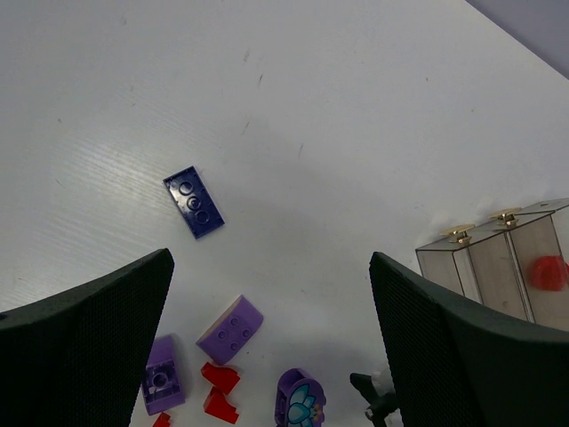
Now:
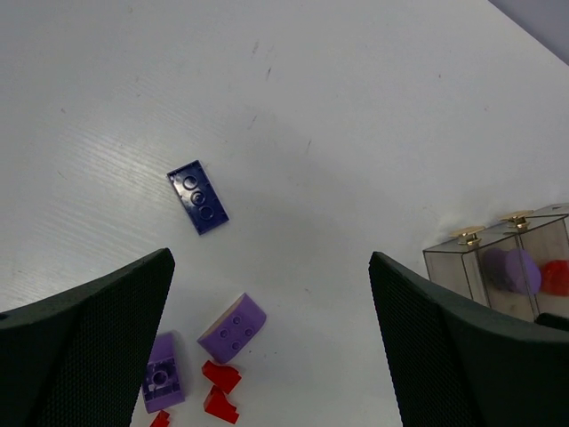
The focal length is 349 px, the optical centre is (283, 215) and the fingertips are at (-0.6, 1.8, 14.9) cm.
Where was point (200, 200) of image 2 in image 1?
[196, 205]
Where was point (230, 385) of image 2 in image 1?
[229, 386]
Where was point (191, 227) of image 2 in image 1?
[188, 231]
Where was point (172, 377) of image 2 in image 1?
[172, 379]
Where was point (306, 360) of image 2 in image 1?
[303, 360]
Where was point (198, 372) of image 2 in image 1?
[198, 374]
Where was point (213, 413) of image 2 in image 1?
[213, 414]
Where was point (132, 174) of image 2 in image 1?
[128, 181]
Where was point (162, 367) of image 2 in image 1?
[162, 370]
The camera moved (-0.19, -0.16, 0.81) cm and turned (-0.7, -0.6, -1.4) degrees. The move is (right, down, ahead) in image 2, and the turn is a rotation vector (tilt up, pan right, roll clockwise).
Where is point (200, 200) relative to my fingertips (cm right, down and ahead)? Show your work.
Match in image 1: (196, 205)
Lens distortion: small
Corrected for the turn = (196, 205) rotated by (0.7, 0.6, 1.4) degrees = (200, 199)
Disparity in y = 199 − 200 = -1 px, too small to triangulate
Depth by eye ≈ 32.4 cm
Right of the camera = (x − centre x) × depth ÷ focal length = (200 − 283) × 32.4 ÷ 349 = -7.7 cm
Down from the camera = (y − centre y) × depth ÷ focal length = (200 − 215) × 32.4 ÷ 349 = -1.4 cm
From the fingertips = (right, down, depth) − fingertips = (-7.7, -1.4, 32.4) − (-0.6, 1.8, 14.9) = (-7.1, -3.2, 17.5) cm
If I closed now, would that point be between the fingertips? no
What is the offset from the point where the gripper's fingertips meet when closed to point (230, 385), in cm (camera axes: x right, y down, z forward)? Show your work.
Match in image 1: (229, 386)
Lens distortion: small
Corrected for the turn = (229, 386) rotated by (0.7, 0.6, 1.4) degrees = (229, 379)
Disparity in y = 379 − 385 = -6 px, too small to triangulate
Depth by eye ≈ 31.7 cm
Right of the camera ≈ -4.8 cm
Down from the camera ≈ 15.6 cm
From the fingertips = (right, down, depth) − fingertips = (-4.8, 15.6, 31.7) − (-0.6, 1.8, 14.9) = (-4.2, 13.8, 16.8) cm
If I closed now, would that point be between the fingertips? no
